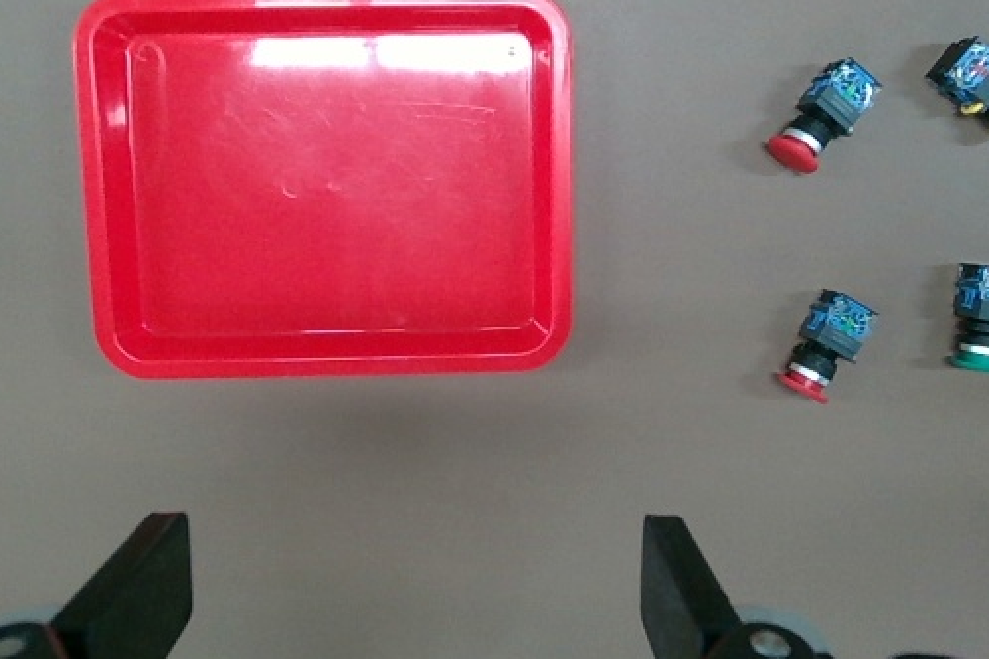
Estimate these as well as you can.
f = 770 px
shift to point the jaws at the red tray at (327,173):
left 0.09 metres, up 0.08 metres
remaining TCP advance to the red tray:
0.39 metres
